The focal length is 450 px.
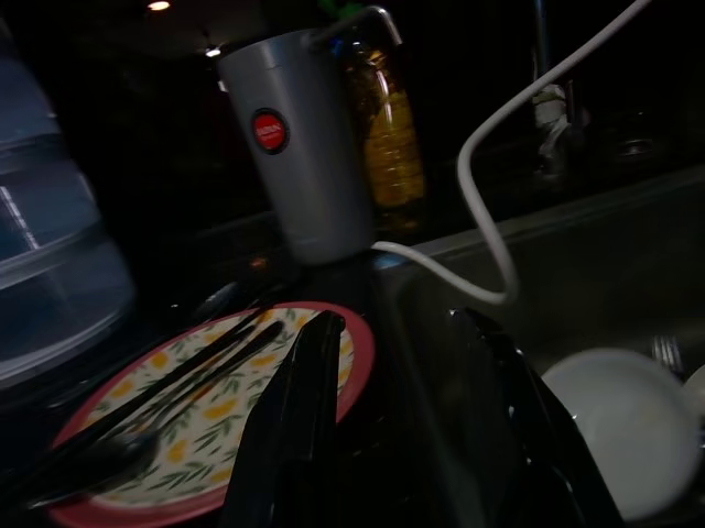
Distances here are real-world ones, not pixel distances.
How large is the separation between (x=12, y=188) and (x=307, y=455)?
503 mm

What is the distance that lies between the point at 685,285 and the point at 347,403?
1.619 feet

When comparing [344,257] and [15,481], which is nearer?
[15,481]

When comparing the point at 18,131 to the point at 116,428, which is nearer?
the point at 116,428

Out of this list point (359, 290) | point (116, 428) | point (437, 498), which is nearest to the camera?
point (437, 498)

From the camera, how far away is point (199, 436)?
0.847 feet

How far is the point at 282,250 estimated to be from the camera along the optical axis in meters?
0.566

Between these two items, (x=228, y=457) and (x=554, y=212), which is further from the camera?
(x=554, y=212)

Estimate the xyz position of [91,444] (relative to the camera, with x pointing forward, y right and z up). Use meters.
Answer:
(0.272, -0.163, -0.115)

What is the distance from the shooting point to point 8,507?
240 millimetres

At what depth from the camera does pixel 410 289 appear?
47.5 centimetres

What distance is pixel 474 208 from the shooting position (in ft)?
1.147

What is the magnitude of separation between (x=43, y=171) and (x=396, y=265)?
38.2 cm

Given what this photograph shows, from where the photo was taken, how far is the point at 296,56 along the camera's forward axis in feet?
1.400

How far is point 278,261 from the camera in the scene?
1.760 feet

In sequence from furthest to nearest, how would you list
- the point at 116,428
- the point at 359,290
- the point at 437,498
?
the point at 359,290 → the point at 116,428 → the point at 437,498

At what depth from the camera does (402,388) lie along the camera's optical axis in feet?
0.940

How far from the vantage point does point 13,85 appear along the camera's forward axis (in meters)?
0.447

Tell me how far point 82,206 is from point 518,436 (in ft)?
1.789

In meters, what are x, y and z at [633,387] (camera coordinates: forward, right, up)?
(0.474, 0.300, -0.139)

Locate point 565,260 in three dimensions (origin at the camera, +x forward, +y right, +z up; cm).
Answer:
(50.9, 24.2, -0.1)

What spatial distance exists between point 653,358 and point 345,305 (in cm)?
37.4

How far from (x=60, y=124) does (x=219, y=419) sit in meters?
0.435
